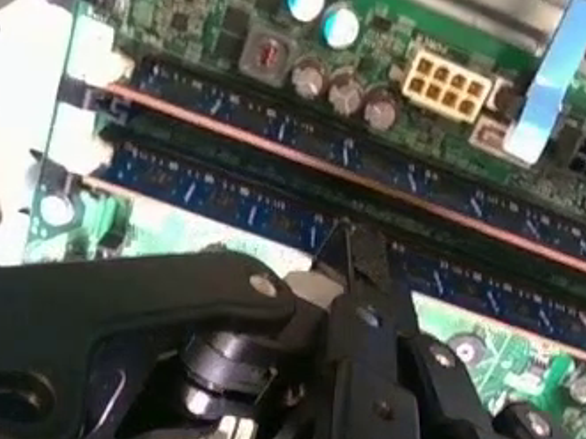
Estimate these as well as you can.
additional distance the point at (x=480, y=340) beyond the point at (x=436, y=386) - 8.8 centimeters
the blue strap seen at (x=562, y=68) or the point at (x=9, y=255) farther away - the point at (x=9, y=255)
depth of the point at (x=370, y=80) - 16.7 centimeters
